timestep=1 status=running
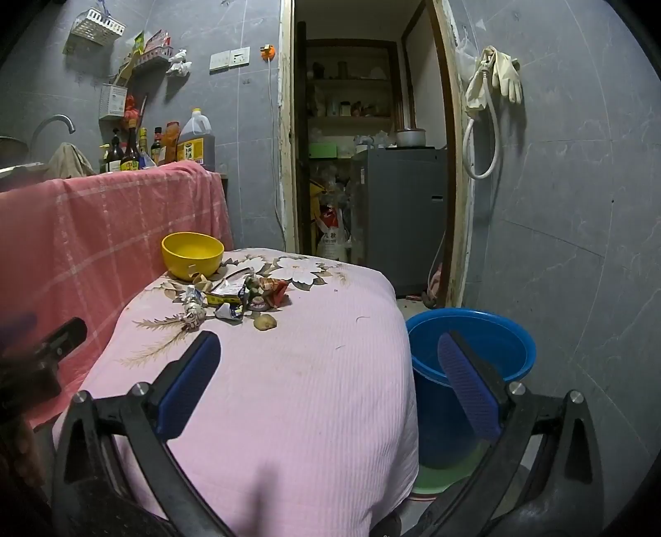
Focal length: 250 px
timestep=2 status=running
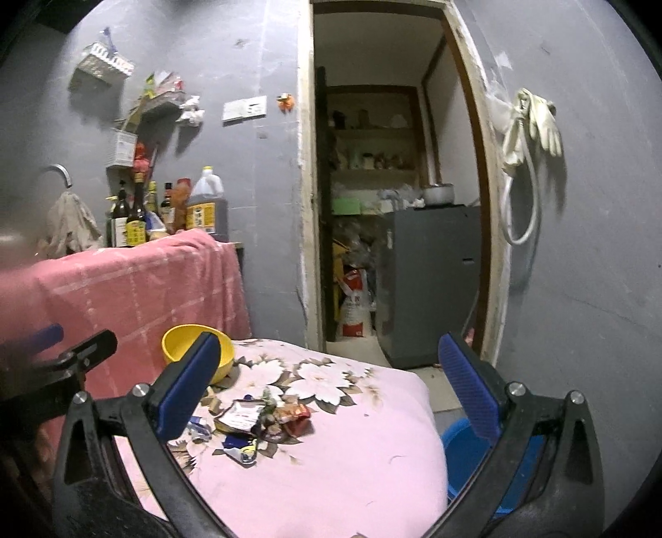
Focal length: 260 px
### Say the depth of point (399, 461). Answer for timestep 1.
roughly 216 mm

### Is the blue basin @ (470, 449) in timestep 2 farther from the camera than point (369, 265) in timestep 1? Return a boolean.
false

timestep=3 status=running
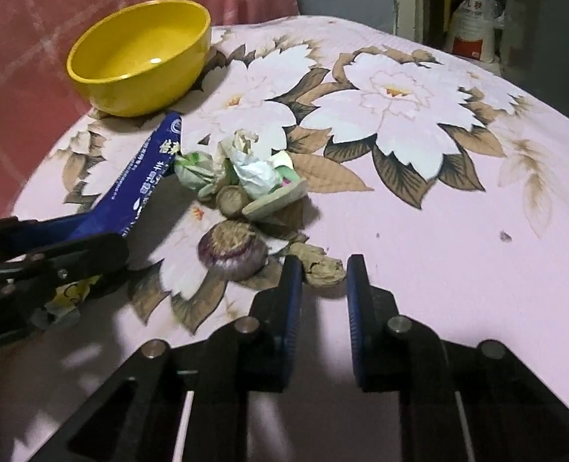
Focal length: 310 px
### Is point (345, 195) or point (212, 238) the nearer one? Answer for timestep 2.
point (212, 238)

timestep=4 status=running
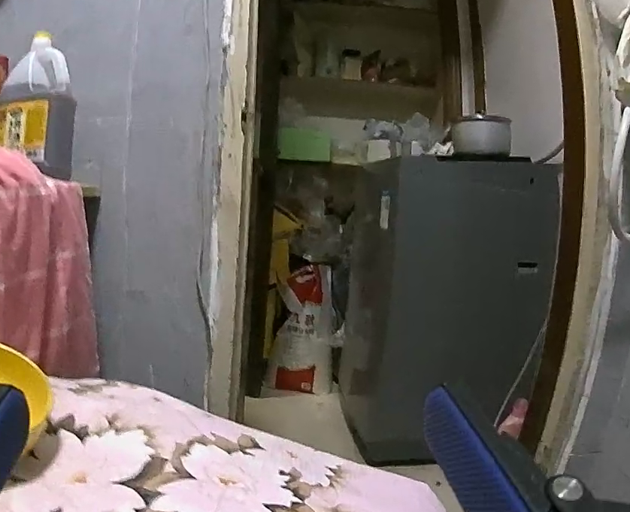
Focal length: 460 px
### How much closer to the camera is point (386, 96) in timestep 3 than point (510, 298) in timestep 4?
995 mm

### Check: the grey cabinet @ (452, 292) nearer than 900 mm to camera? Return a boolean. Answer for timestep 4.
false

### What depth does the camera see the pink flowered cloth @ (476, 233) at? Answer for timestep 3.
roughly 126 mm

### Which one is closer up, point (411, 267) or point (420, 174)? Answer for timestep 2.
point (411, 267)

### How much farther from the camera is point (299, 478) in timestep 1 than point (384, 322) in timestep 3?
62 mm

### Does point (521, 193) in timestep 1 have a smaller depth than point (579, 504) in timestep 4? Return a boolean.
false

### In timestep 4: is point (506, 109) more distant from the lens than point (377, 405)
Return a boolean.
true

